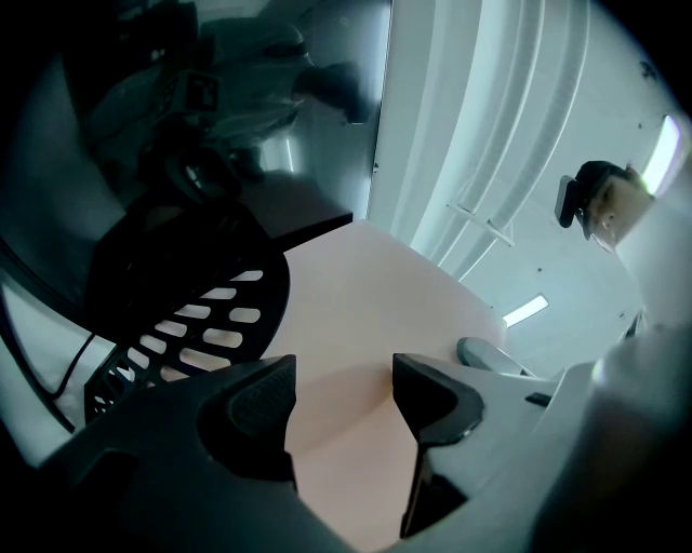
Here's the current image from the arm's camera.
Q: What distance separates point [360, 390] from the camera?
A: 8.8cm
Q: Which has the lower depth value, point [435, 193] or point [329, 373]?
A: point [329, 373]
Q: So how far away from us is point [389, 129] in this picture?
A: 58.1cm
